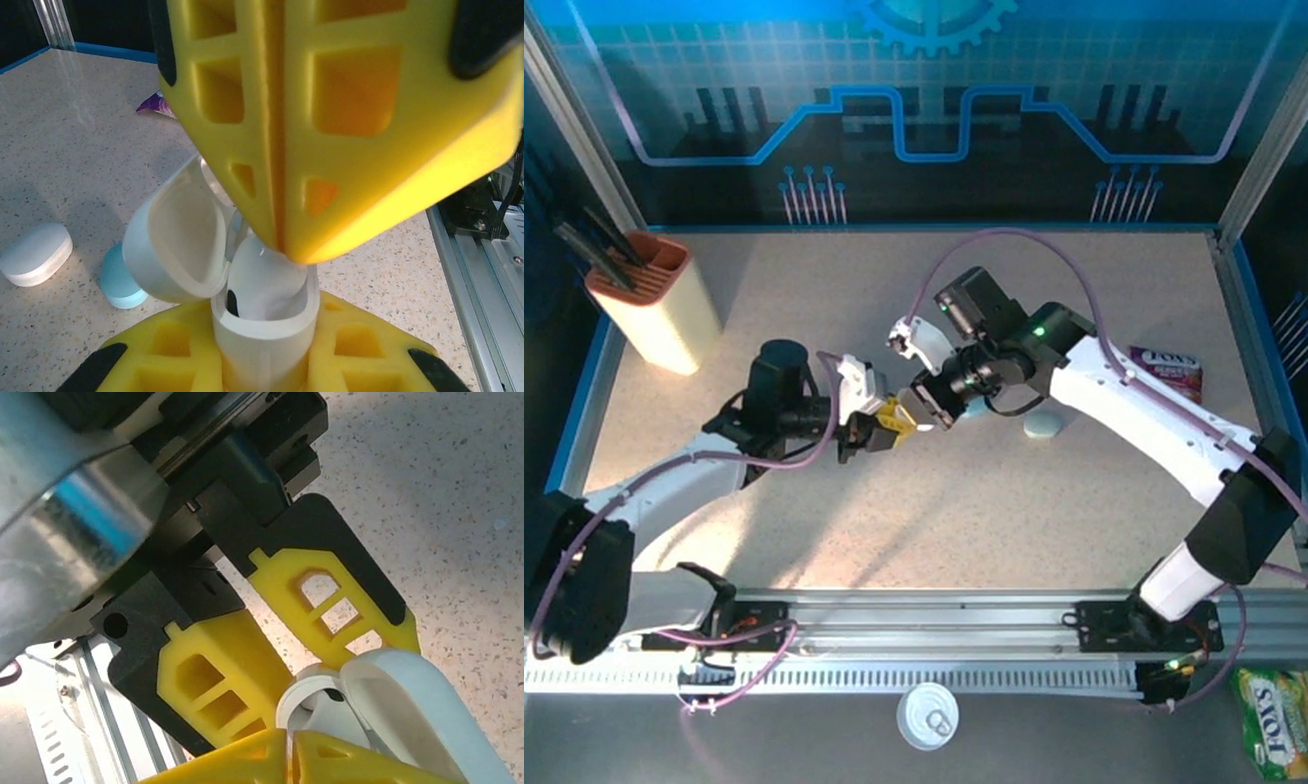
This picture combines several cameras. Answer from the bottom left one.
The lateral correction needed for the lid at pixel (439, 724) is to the right.
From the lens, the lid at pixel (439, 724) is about 8.2 centimeters away.
